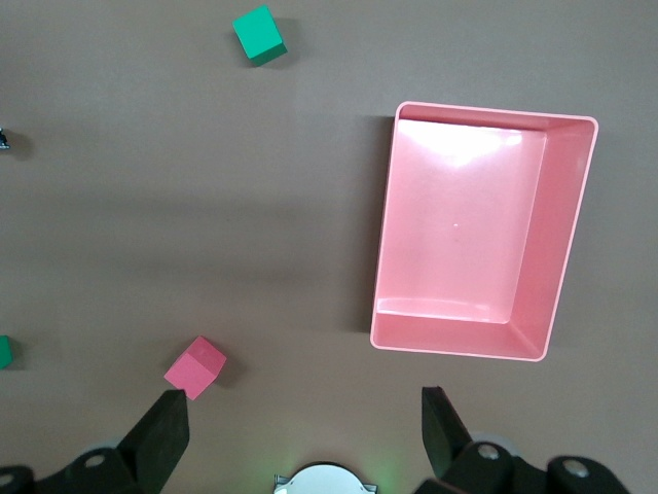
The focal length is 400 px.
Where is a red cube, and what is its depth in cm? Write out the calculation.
Position in the image: (196, 366)
Edges: (181, 354), (211, 382)
Size in the image = √((211 - 181)² + (382 - 354)²) = 41 px
True size ≈ 6.3 cm
Depth = focal length × true size / size in the image = 400 × 6.3 / 41 = 61.5 cm
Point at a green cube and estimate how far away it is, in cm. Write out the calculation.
Position in the image: (258, 34)
Edges: (242, 45), (276, 27)
Size in the image = √((276 - 242)² + (45 - 27)²) = 38 px
True size ≈ 4.9 cm
Depth = focal length × true size / size in the image = 400 × 4.9 / 38 = 51.6 cm
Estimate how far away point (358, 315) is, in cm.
64.1
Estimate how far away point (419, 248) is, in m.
0.611
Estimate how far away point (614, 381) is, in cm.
65.3
